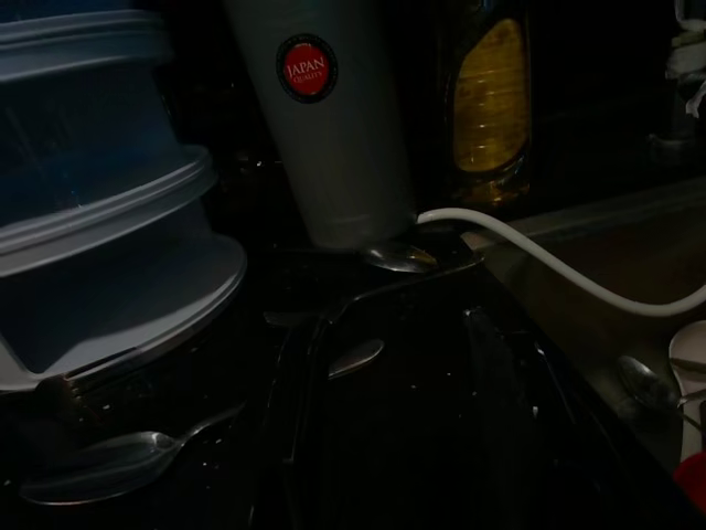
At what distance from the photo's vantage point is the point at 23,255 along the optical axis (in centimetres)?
26.9

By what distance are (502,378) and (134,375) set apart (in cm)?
30.0

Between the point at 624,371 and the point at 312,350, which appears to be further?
the point at 624,371

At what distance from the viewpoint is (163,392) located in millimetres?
289

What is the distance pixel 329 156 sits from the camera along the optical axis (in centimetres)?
36.9

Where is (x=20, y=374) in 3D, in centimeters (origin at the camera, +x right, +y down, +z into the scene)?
(-23.1, 7.5, 30.6)

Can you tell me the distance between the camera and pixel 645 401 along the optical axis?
444mm

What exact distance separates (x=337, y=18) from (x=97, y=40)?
157 mm

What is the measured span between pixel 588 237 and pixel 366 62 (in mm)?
255

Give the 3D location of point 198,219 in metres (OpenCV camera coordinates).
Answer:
(-0.163, -0.047, 0.458)

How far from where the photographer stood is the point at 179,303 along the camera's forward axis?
0.358 m

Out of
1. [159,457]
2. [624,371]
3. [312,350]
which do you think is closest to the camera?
[312,350]

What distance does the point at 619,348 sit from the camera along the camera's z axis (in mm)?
454

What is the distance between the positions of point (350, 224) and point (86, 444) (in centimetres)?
24.8

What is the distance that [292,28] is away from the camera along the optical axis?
1.058 ft

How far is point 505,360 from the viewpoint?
8.1 cm

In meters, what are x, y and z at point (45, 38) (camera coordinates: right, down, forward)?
(-0.170, -0.124, 0.244)

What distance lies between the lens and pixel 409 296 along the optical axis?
1.085 ft

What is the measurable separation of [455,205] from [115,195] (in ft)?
1.013

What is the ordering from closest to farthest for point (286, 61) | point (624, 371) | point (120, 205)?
point (120, 205), point (286, 61), point (624, 371)

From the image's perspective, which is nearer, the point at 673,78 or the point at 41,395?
the point at 41,395

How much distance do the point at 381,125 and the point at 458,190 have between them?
0.130m

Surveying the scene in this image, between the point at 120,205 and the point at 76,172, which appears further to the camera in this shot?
the point at 76,172
